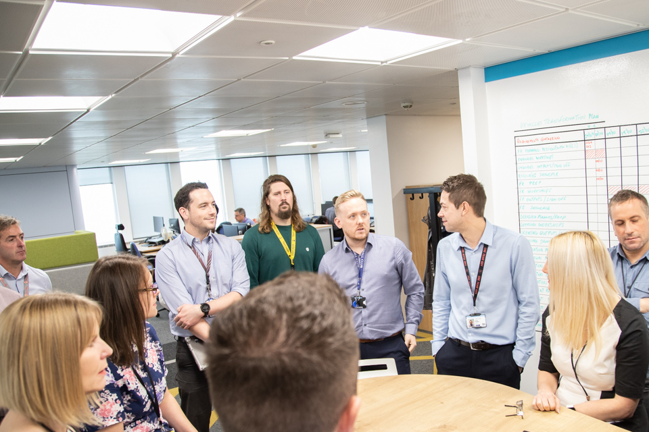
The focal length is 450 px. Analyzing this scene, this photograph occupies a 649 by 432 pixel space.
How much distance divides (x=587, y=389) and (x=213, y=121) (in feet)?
14.4

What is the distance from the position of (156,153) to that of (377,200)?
200 inches

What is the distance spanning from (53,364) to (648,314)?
2.69m

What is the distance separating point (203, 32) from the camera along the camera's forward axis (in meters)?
2.05

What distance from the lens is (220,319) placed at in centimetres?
63

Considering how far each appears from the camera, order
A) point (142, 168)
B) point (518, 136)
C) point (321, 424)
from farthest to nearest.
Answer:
point (142, 168), point (518, 136), point (321, 424)

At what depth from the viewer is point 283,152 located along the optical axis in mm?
12586

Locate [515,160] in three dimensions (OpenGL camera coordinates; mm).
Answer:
(1456, 420, -3459)

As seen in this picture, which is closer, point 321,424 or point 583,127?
point 321,424

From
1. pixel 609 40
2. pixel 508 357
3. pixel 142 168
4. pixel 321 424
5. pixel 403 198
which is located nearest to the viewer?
pixel 321 424

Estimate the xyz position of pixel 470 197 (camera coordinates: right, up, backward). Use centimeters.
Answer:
(79, 10, -246)

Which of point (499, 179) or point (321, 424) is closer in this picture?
point (321, 424)

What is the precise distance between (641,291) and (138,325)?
2.50 metres

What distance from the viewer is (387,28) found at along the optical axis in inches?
90.7

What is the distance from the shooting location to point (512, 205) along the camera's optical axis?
3.51m

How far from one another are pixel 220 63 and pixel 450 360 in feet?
6.89

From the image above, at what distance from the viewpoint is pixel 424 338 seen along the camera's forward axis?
5176 millimetres

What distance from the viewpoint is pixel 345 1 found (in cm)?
184

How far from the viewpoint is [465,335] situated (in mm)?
2414

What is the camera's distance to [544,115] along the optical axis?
3.25 m

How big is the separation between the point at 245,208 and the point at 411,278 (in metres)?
11.7

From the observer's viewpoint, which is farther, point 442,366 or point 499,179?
point 499,179

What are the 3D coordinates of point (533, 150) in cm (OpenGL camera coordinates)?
(153, 48, -333)
